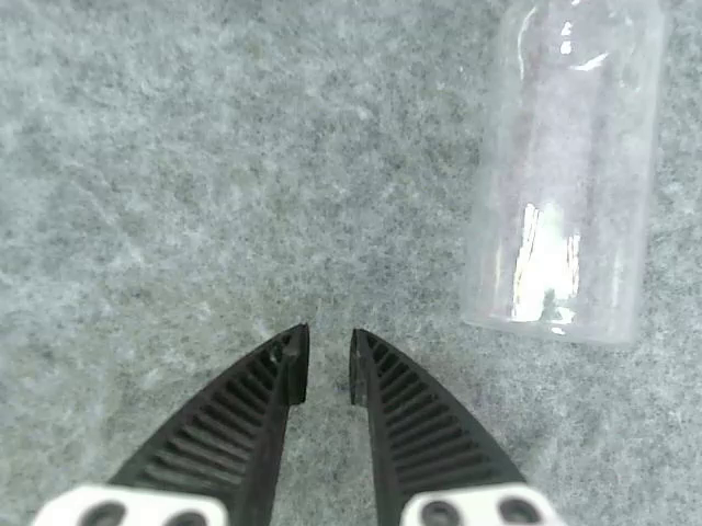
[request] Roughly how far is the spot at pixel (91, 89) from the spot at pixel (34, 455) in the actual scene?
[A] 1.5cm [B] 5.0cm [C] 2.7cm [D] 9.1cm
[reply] [D]
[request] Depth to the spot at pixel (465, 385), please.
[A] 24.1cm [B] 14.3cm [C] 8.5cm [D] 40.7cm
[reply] [B]
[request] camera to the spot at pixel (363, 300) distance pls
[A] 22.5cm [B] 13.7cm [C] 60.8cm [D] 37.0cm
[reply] [B]
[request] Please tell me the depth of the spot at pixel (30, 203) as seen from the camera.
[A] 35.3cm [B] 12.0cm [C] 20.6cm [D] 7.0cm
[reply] [B]
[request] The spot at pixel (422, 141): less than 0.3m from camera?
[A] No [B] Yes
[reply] [B]
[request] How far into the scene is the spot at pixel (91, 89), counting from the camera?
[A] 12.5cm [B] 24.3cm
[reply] [A]
